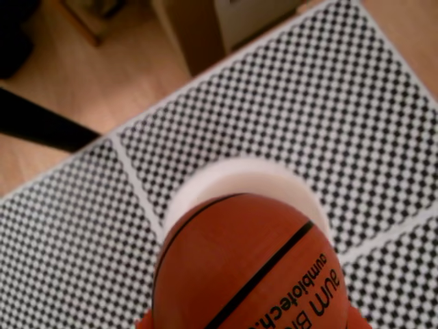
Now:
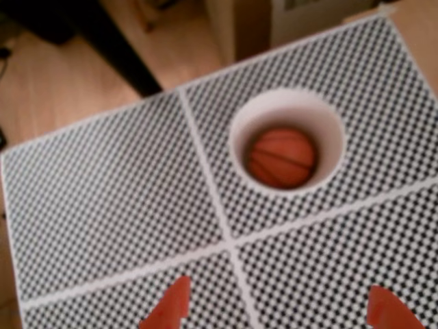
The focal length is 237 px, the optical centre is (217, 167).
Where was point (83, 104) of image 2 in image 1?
hidden
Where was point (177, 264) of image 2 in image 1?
out of view
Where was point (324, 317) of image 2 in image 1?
out of view
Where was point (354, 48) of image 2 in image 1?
[316, 44]
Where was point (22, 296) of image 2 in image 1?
out of view
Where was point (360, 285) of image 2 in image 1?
out of view
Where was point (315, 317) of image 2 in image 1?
out of view
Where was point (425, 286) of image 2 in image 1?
out of view
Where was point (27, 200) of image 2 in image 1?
out of view
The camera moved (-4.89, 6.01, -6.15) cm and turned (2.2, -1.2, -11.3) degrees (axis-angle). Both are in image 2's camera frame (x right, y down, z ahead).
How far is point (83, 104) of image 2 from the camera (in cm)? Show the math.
In image 1: hidden, so can't triangulate
Depth by eye ≈ 94.9 cm
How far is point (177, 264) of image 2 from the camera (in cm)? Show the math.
In image 1: out of view, so can't triangulate
Depth by eye ≈ 27.5 cm
